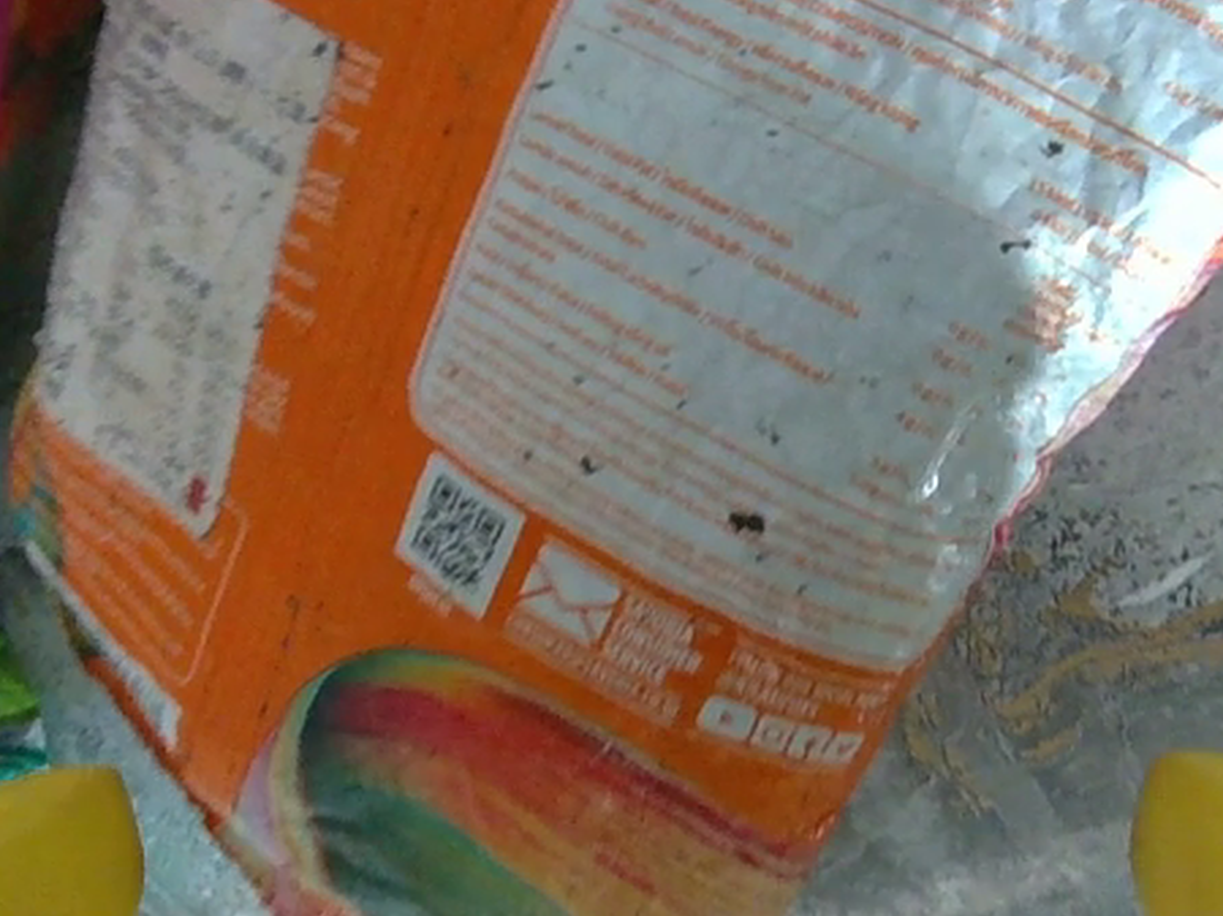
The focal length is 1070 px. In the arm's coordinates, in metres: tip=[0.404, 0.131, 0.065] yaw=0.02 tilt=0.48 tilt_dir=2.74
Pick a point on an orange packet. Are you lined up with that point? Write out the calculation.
Orange packet: pixel (637, 186)
Where the gripper would land: (662, 780)
Error right in the picture ≈ -0.003 m
Error up in the picture ≈ 0.054 m
Picture right, in the arm's axes = (cos(yaw), sin(yaw)) = (cos(0.02), sin(0.02)) = (1.000, 0.020)
Picture up, in the arm's axes = (-sin(yaw), cos(yaw)) = (-0.020, 1.000)
Move = error right * picture right + error up * picture up = -0.003 * (1.000, 0.020) + 0.054 * (-0.020, 1.000) = (-0.004, 0.054) m
Target = tip + move = (0.404, 0.131) + (-0.004, 0.054) = (0.400, 0.185) m
Distance to move = sqrt((-0.004)^2 + 0.054^2) = 0.054 m
Lined up (within 0.02 m)? 0.054 >= 0.02, so no
